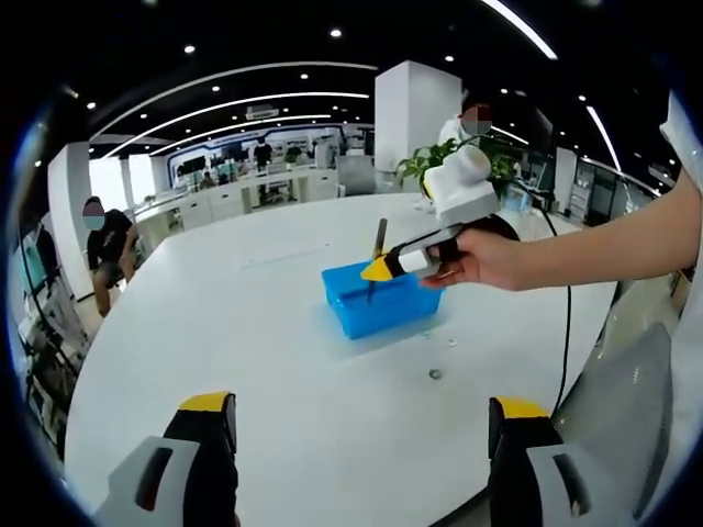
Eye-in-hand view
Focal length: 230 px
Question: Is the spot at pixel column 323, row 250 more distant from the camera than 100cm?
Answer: no

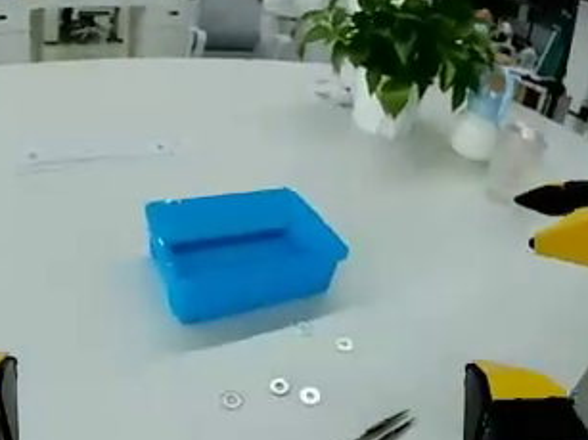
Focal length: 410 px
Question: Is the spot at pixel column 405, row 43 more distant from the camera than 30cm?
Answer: yes

